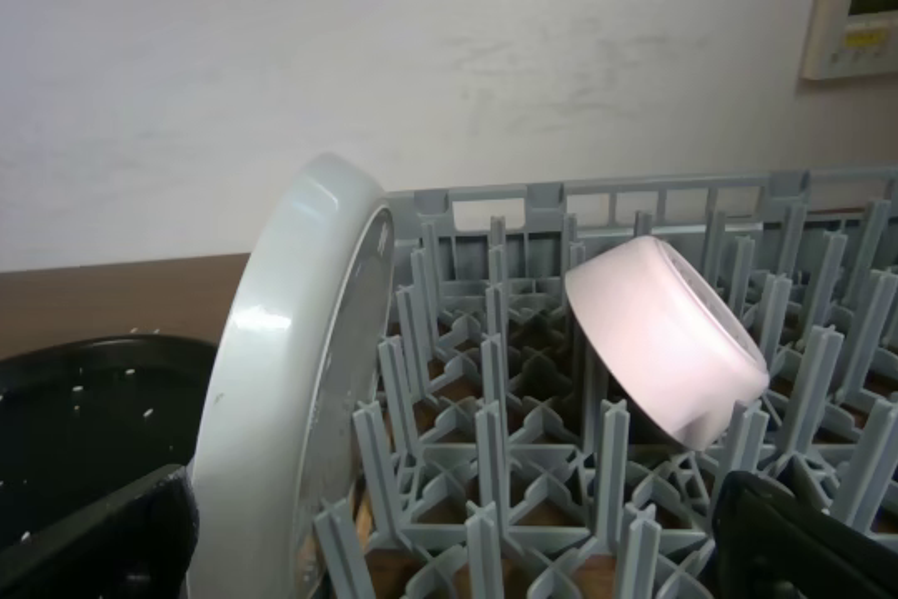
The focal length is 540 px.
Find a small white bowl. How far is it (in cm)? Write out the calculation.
Pixel: (675, 348)
Edge pixels: (598, 256), (730, 414)
Size in the image = √((730 - 598)² + (414 - 256)²) = 206 px
Real size ≈ 10.3 cm
Distance = focal length × real size / size in the image = 540 × 10.3 / 206 = 27.0 cm
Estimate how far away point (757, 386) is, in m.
0.256
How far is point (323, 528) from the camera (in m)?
0.190
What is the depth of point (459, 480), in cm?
29.7
